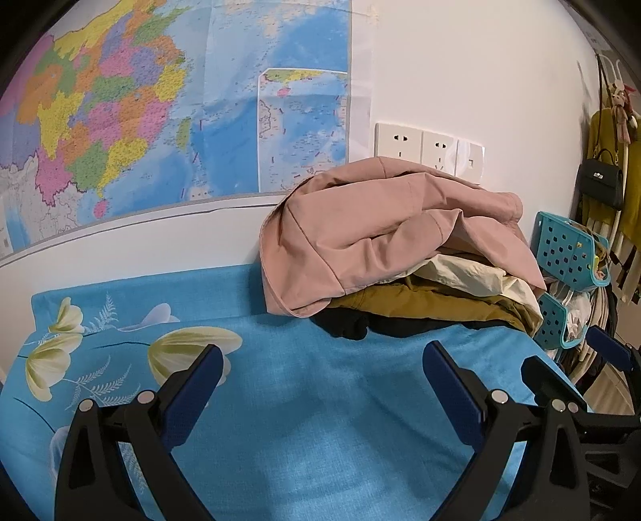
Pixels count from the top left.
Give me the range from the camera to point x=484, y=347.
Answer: ~0.285 meters.
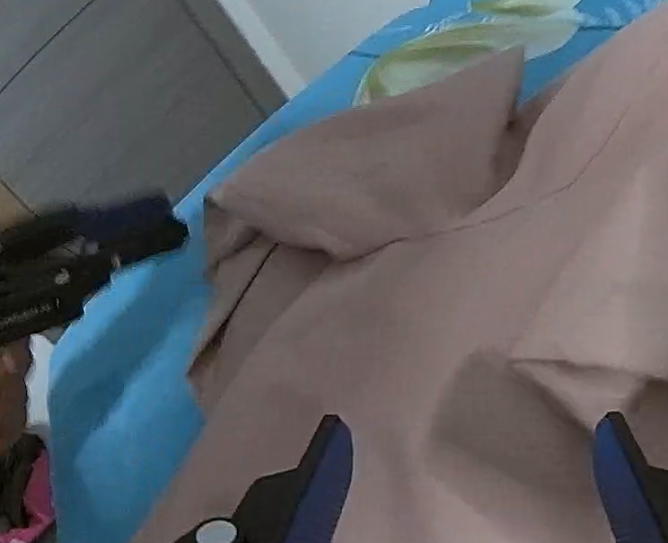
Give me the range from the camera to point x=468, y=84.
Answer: ~0.239 meters.
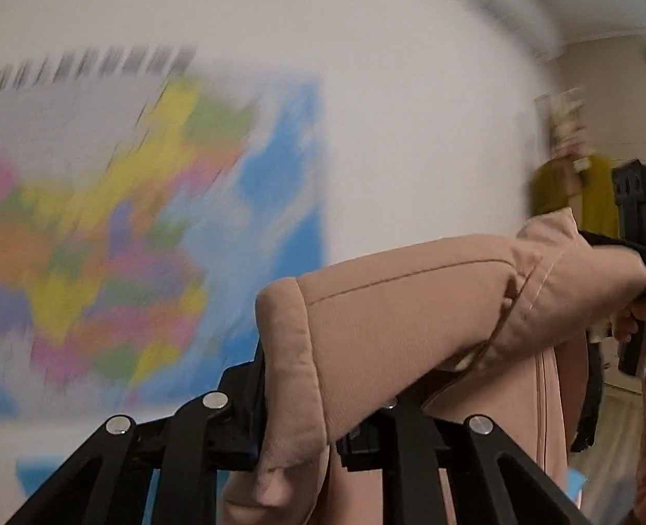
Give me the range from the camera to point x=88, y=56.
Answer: ~0.343 meters.
